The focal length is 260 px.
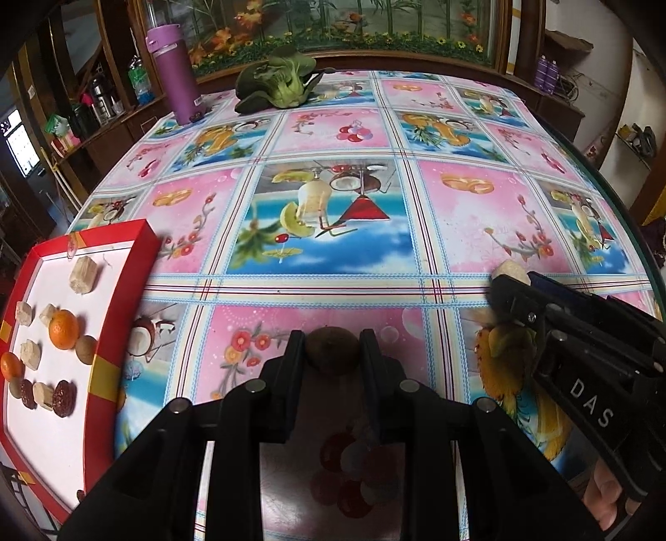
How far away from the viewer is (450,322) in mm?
126

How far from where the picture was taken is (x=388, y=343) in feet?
0.404

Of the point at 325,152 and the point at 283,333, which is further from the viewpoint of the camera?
the point at 325,152

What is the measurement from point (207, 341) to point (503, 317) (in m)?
0.171

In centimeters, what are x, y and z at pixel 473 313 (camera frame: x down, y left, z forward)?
(2.2, -8.1, 12.7)

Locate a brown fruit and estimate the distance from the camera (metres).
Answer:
(333, 352), 0.100 metres

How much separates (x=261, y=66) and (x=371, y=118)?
0.554ft

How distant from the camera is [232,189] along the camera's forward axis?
207mm

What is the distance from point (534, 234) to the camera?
0.513ft

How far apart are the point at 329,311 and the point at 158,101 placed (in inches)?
57.44

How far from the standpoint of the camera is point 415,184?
0.628 feet

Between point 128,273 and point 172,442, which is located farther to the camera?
point 128,273

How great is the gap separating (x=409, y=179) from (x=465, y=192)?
49 mm

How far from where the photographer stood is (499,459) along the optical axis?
0.128 feet

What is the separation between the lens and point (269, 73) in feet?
0.856

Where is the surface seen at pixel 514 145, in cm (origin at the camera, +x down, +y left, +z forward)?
(-17.2, -24.5, 24.2)

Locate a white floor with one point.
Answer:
(95, 306)

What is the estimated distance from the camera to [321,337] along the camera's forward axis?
0.102 m
